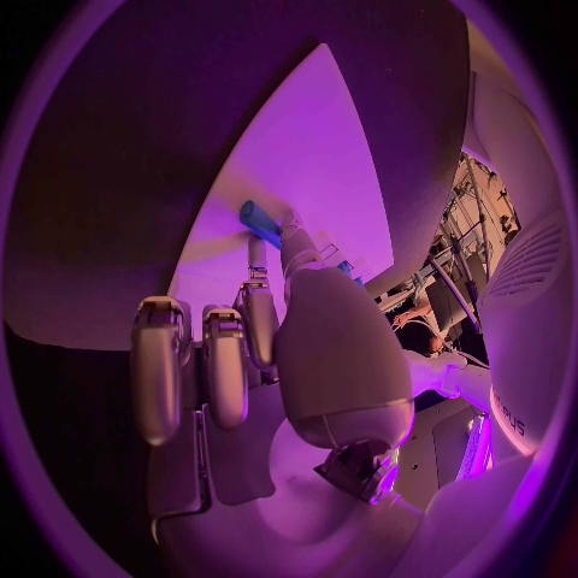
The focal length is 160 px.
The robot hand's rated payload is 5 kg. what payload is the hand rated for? 5 kg
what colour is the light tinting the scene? purple
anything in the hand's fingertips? a blue cylindrical piece
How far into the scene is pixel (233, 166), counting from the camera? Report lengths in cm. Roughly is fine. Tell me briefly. Depth: 8 centimeters.
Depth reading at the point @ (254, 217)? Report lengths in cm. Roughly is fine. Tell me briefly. 11 centimeters or so.
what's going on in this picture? A wrist camera looks along a multi-fingered robot hand reaching over a pale, pointed surface, with cluttered equipment off to the right.
